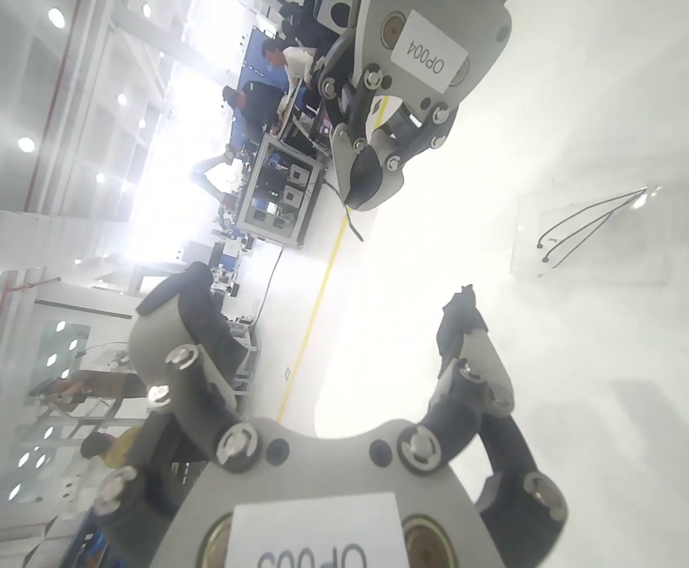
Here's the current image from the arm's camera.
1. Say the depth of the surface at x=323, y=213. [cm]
305.5
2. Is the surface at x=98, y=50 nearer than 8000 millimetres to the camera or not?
Yep
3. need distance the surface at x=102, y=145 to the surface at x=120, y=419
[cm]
563.2
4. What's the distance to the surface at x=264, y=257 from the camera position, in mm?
5221
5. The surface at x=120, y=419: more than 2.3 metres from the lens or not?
Yep
